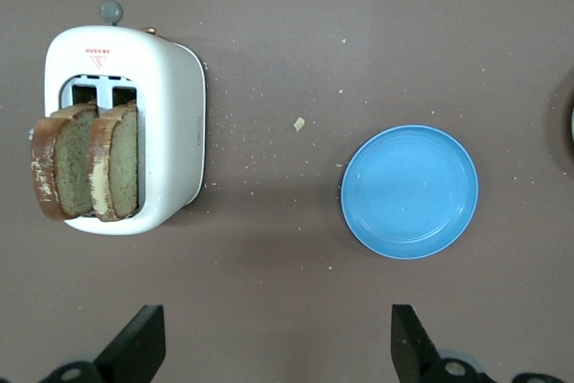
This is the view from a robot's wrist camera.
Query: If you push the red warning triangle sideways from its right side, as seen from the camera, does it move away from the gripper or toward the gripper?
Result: Away from the gripper.
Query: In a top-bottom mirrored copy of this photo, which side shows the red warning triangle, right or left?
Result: Left.
